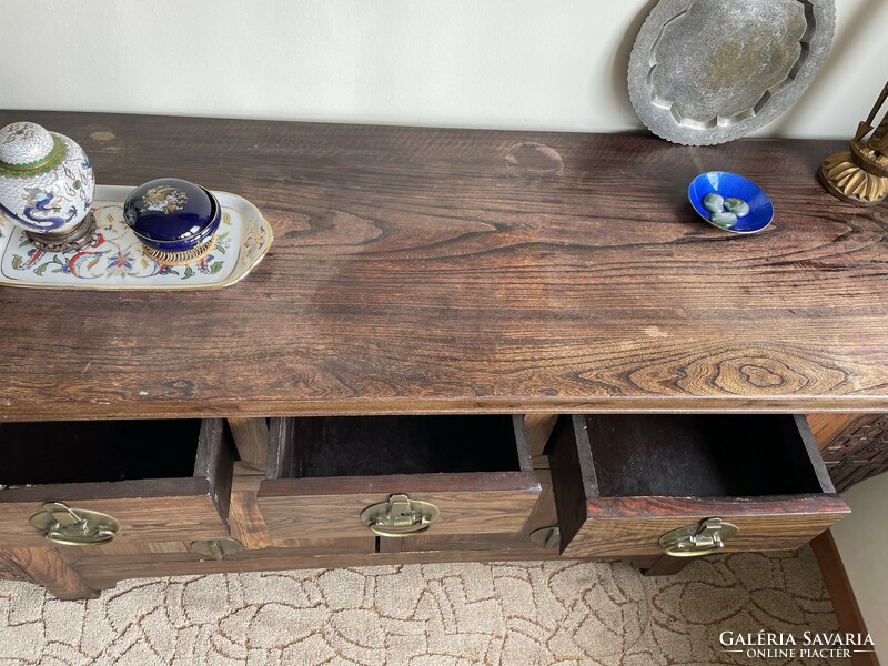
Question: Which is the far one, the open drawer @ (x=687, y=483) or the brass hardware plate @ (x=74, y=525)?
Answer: open drawer

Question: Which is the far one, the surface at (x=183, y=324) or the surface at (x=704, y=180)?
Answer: surface at (x=704, y=180)

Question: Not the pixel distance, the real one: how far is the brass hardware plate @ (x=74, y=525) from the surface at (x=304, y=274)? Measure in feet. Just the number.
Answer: 1.4

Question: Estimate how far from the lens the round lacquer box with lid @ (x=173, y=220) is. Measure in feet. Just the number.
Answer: 3.9

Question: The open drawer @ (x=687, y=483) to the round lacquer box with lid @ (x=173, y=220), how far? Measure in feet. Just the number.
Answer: 2.7

